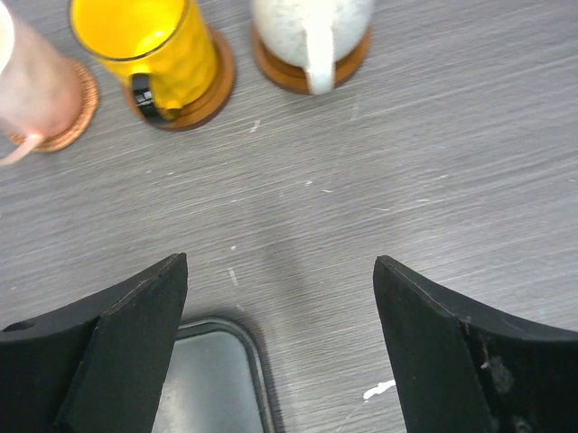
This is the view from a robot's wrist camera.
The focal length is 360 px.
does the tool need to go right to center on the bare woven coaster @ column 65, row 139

no

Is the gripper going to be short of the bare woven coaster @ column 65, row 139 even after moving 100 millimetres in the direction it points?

yes

